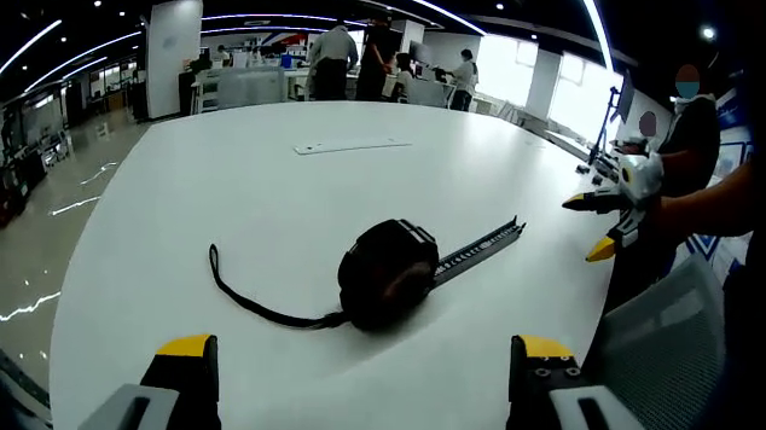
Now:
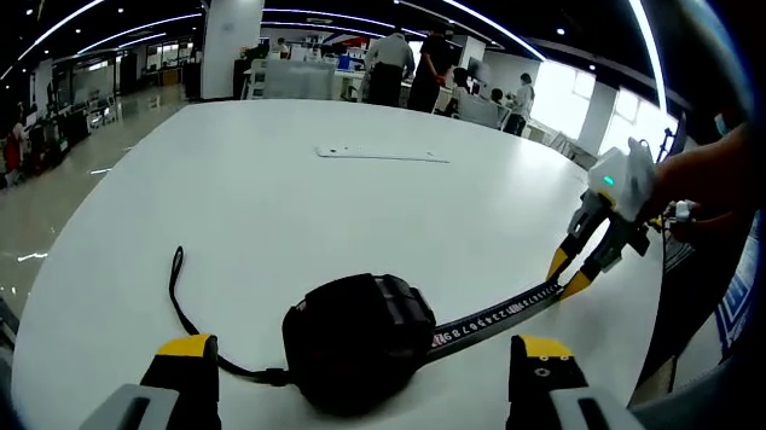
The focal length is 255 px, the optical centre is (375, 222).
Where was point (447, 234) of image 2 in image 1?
[422, 202]
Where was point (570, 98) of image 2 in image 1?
[514, 68]
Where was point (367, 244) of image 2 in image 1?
[364, 216]
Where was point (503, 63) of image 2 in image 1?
[443, 42]
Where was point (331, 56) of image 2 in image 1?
[272, 56]
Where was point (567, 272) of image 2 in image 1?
[524, 216]
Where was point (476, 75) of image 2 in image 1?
[417, 57]
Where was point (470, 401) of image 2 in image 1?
[472, 310]
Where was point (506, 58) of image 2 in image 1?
[446, 37]
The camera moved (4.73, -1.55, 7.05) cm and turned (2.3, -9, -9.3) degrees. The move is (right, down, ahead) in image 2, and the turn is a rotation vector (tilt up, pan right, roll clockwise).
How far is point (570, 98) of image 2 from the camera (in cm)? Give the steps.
Same point in image 1: (514, 68)
Lens distortion: too large to triangulate
Estimated depth ~ 375.4 cm
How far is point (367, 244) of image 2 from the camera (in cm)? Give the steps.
Same point in image 1: (364, 216)
Lens distortion: small
With the camera's turn undone = (364, 216) rotated by (-2.3, 9, 9.3) degrees = (404, 228)
Shift in x = 404 - 367 = 37 px
Pixels from centre = 404 - 375 = 29 px
Depth = (focal length * move right - pixels from centre * move ahead) / shift = (255 * 4.73 - 29 * 7.05) / 37 = (1206.15 - 204.45) / 37 = 1001.7 / 37 = 27.1 cm
